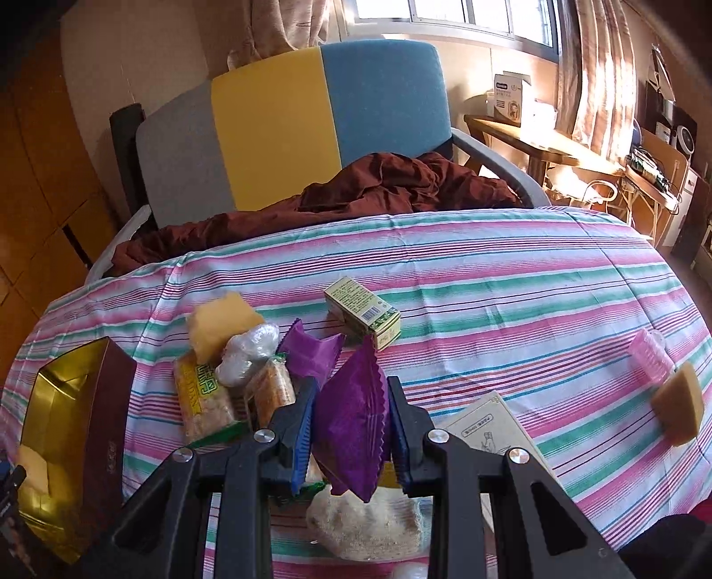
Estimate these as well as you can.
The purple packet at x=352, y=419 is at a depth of 3.6 inches.
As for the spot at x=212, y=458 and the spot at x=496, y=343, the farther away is the spot at x=496, y=343.
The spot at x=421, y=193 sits 19.7 inches from the camera.
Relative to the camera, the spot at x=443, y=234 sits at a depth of 13.2 inches.
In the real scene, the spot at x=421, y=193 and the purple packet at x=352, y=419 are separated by 20.1 inches, point to point.
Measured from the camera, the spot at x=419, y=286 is 11.1 inches away.
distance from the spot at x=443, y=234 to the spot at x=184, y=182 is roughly 35.0 inches
